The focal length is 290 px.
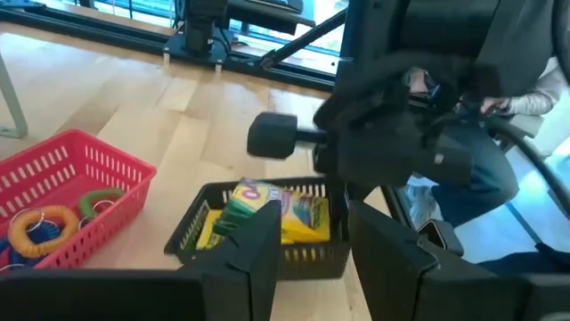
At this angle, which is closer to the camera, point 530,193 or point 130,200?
point 130,200

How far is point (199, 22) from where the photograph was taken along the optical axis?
56.9cm

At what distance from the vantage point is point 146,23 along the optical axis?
27.49 inches

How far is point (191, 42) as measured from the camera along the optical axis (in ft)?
1.933

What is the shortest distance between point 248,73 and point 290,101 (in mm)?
126

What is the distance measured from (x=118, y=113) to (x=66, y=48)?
0.236 m

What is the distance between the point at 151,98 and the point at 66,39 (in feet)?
0.839

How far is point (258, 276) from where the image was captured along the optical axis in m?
0.064

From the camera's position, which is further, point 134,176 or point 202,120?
point 202,120

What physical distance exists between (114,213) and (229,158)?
18.4 centimetres

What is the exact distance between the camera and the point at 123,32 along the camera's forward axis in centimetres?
61.8

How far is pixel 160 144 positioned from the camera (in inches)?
16.08

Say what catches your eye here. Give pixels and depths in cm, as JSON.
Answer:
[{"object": "black basket", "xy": [308, 261], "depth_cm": 23.5}, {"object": "person", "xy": [536, 100], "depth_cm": 98.2}]

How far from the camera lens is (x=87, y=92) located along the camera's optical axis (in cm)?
45.5

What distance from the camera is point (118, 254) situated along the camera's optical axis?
279 millimetres

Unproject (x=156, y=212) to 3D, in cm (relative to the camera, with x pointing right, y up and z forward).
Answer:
(-14.9, -5.6, 32.5)

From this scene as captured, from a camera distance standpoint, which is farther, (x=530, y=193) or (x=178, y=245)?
(x=530, y=193)

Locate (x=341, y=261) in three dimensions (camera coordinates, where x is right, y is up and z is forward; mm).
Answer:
(44, -80, 235)
